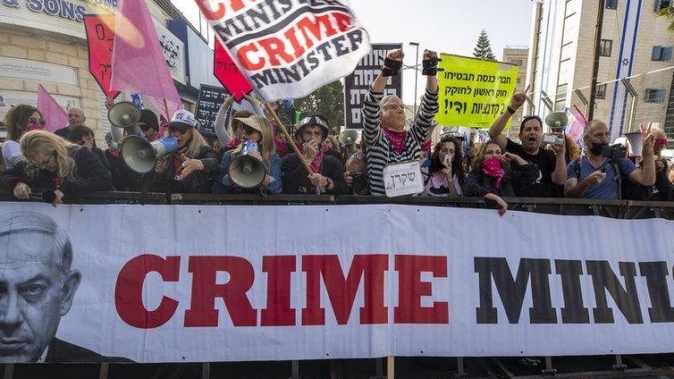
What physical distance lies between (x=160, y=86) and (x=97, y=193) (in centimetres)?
164

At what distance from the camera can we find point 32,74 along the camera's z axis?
13094 millimetres

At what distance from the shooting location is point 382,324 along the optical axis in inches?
117

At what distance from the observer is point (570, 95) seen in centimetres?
1306

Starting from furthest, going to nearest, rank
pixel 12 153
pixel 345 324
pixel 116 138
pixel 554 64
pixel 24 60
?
pixel 554 64 → pixel 24 60 → pixel 116 138 → pixel 12 153 → pixel 345 324

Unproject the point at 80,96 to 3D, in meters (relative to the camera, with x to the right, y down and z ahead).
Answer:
(-8.61, -3.13, 14.20)

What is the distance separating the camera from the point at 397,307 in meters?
2.99

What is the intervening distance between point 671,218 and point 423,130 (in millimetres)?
2419

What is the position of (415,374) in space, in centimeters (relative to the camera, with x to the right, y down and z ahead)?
(64, 149, 306)

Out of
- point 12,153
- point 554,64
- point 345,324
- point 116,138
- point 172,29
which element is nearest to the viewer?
point 345,324

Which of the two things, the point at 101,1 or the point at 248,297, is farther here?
the point at 101,1

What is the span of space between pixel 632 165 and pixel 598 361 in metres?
1.82

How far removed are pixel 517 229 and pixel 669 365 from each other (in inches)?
70.5

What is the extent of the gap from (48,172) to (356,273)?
2.41 m

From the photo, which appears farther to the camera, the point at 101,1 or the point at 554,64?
the point at 554,64

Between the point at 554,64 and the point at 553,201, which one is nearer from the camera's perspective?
the point at 553,201

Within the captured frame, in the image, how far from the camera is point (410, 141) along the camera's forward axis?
337 centimetres

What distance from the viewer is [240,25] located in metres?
2.92

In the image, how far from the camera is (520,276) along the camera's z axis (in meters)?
3.07

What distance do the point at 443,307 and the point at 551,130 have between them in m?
2.71

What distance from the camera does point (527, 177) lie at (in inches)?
132

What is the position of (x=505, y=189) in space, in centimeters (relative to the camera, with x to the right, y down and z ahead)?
(149, 0, 333)

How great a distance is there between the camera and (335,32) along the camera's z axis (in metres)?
2.97
